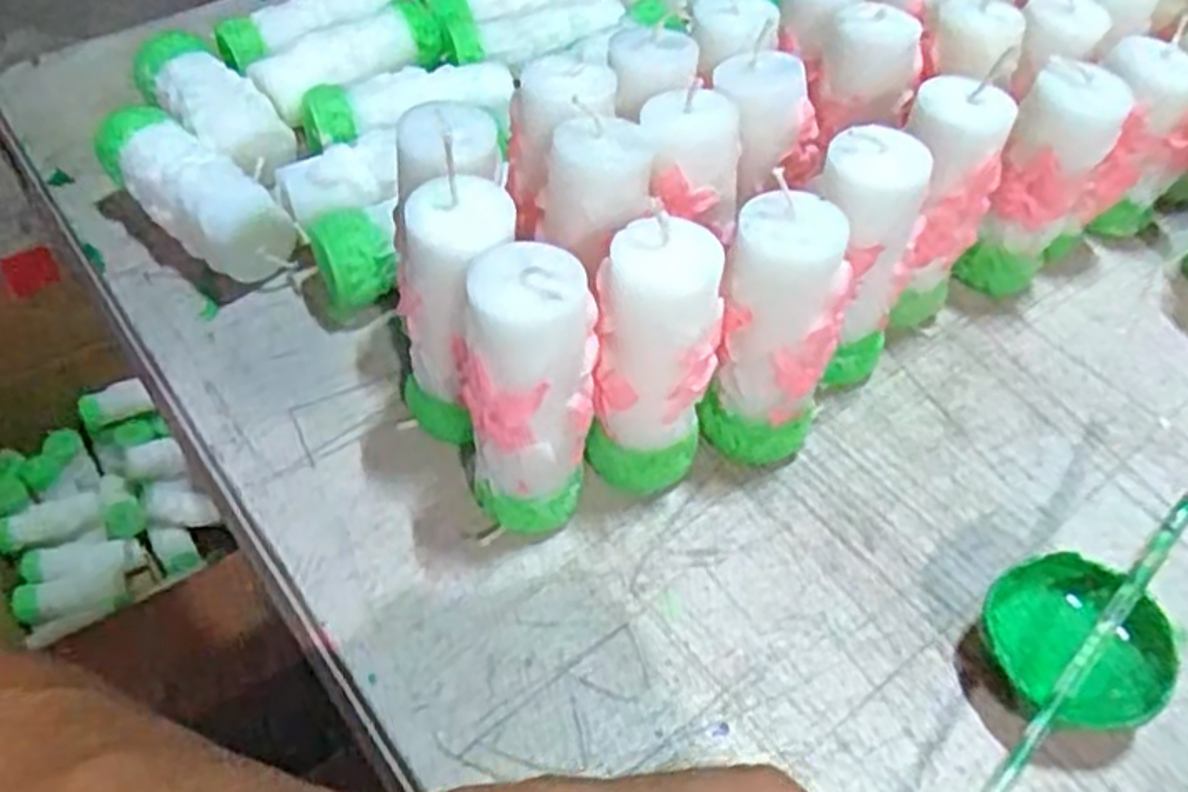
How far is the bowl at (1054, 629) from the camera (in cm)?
31.2
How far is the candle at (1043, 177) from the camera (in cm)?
41.4
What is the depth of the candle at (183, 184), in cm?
44.5
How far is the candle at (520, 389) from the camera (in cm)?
32.6
